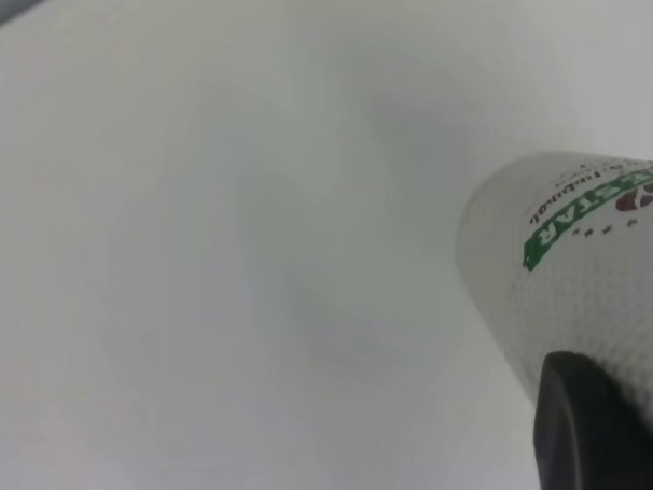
<question>How far does the spot at <431, 474> lie from the point of view of this shot? In metres, please. Roughly is fine.</question>
<answer>0.35</answer>
<question>Give the depth of the spot at <301, 332> relative to the camera. In metres, please. Roughly is fine.</question>
<answer>0.36</answer>
<question>how far is it the spot at <456, 189> to the spot at <68, 217>
In metres, please. Roughly is fine.</question>
<answer>0.22</answer>
<question>I'd like the distance from the camera to the spot at <456, 189>. In metres, please. Roughly is fine.</question>
<answer>0.34</answer>
<question>How far do you reckon the spot at <431, 474> is from the spot at <175, 32>? In metres, please. Roughly is fine.</question>
<answer>0.28</answer>
<question>how far apart the spot at <287, 96> and the spot at <549, 114>
In metres, please. Roughly is fine.</question>
<answer>0.14</answer>
<question>Is the separation between the spot at <549, 114> and the camera under 0.1 meters? True or false?</question>
<answer>false</answer>
